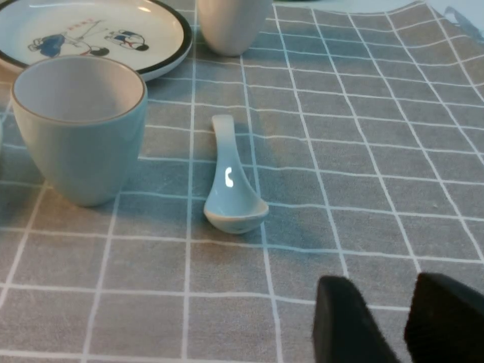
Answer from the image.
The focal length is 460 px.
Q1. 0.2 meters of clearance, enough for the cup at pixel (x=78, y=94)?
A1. Yes

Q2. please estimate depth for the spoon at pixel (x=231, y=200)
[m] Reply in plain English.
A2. From where the picture was taken, the spoon at pixel (x=231, y=200) is about 0.303 meters away.

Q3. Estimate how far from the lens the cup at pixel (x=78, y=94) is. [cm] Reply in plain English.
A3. The range from the camera to the cup at pixel (x=78, y=94) is 29.5 centimeters.

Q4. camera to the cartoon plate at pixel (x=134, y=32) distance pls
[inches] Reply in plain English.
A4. Seen from the camera, the cartoon plate at pixel (x=134, y=32) lies at a depth of 18.5 inches.

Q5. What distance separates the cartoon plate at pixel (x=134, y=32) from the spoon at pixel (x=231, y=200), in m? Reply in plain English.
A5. The estimated distance from the spoon at pixel (x=231, y=200) to the cartoon plate at pixel (x=134, y=32) is 0.254 meters.

